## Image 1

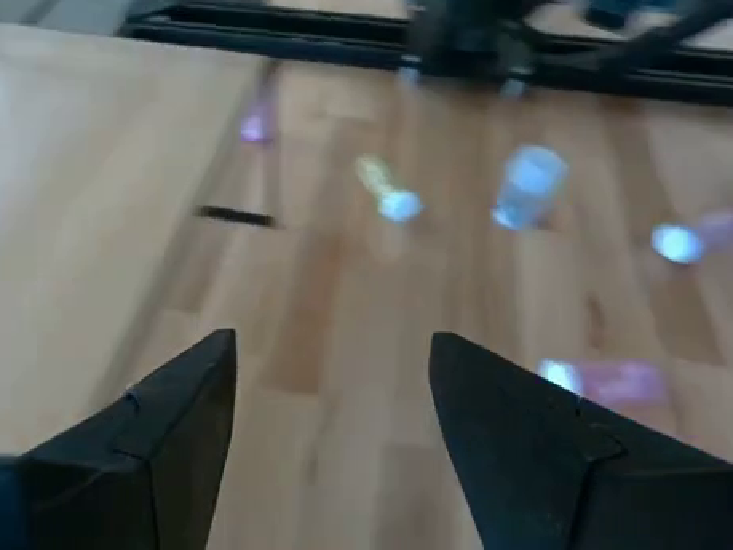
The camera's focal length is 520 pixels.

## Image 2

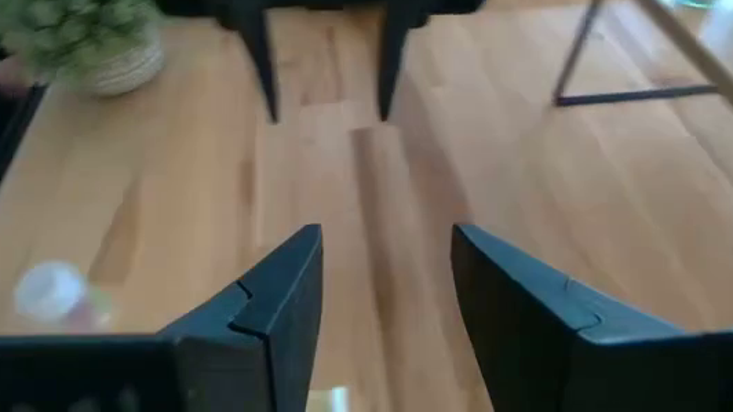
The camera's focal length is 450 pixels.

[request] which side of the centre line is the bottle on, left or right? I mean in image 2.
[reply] left
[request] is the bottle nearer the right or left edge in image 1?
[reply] right
